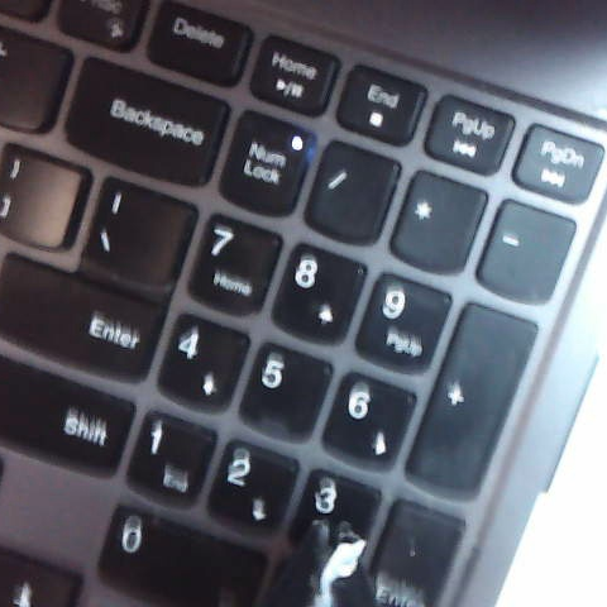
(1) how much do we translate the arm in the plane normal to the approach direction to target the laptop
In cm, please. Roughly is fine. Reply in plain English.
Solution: Jog 1 centimeter to the left and 4 centimeters up.
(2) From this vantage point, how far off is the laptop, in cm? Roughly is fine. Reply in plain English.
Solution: About 10 centimeters from the camera.
